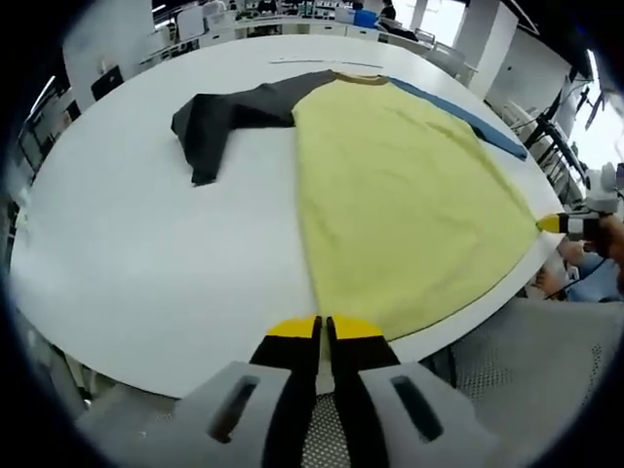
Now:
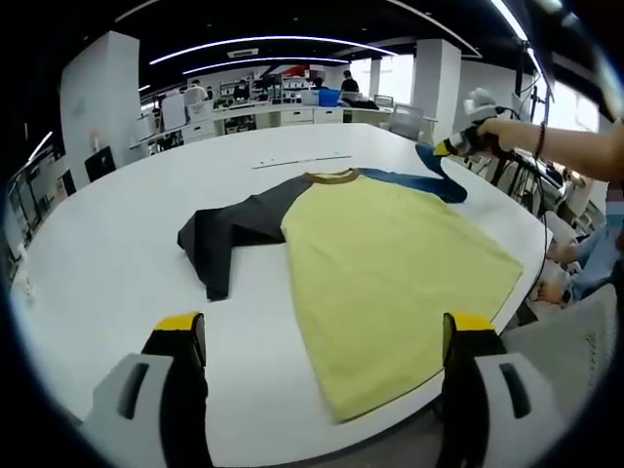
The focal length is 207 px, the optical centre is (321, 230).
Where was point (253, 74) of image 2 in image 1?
out of view
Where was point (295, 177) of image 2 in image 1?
[317, 72]
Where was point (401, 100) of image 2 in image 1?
[443, 41]
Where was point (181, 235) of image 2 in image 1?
[176, 118]
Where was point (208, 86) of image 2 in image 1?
[230, 1]
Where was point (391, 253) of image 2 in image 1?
[415, 160]
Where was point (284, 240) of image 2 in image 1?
[293, 124]
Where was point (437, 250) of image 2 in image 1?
[464, 175]
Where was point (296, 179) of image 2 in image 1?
[318, 74]
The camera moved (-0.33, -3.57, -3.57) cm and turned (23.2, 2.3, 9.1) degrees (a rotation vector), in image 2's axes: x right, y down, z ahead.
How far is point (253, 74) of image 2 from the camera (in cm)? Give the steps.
In image 1: out of view, so can't triangulate
Estimated depth ≈ 447.3 cm
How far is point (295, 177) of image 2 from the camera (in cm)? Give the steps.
In image 1: (317, 72)
Lens distortion: too large to triangulate
Estimated depth ≈ 44.7 cm
